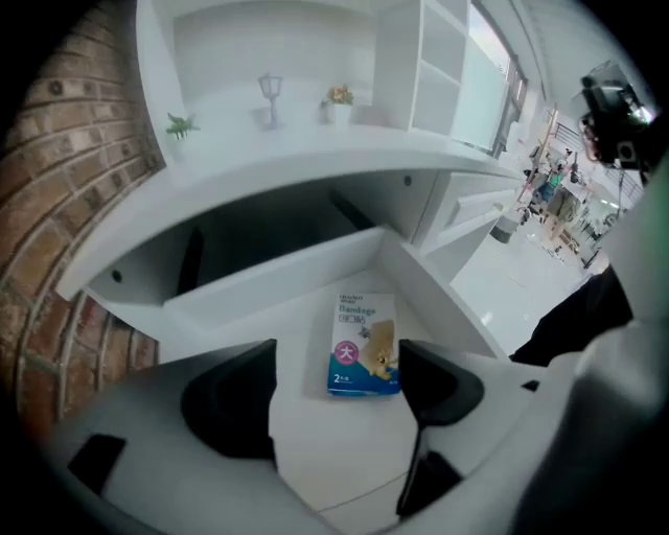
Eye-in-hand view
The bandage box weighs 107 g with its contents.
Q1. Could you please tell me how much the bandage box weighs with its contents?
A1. 107 g

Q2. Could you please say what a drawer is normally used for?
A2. Storing things

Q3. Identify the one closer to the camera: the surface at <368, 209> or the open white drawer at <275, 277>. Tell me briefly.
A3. The open white drawer at <275, 277> is closer.

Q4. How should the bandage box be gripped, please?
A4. Gently by its sides, without crushing it

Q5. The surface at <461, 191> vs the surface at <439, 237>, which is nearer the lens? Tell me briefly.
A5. It's the surface at <461, 191>.

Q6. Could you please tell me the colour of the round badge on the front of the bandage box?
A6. Pink or magenta

